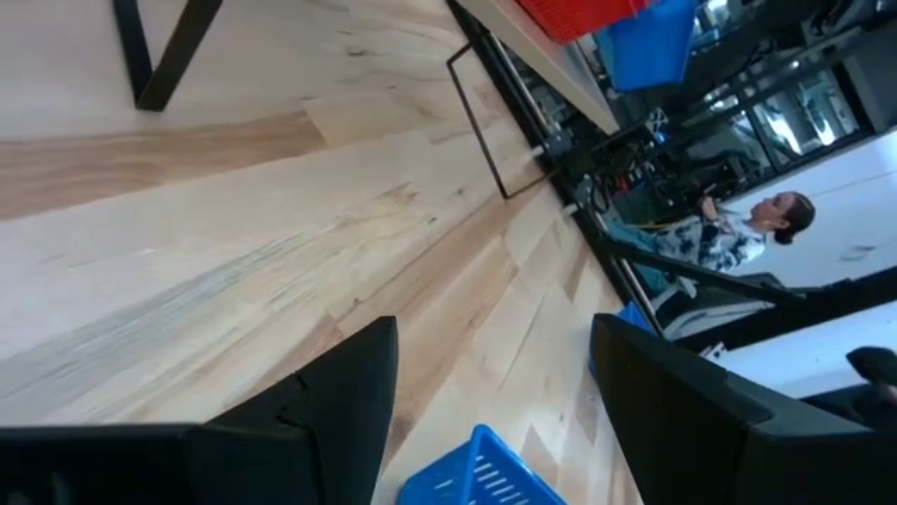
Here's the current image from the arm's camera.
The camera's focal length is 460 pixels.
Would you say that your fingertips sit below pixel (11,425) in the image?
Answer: no
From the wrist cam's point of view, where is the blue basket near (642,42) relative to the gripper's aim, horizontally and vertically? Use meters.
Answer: 0.156 to the right; 0.097 up
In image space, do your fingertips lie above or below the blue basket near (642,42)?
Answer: below
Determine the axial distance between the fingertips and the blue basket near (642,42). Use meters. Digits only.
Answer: 0.342
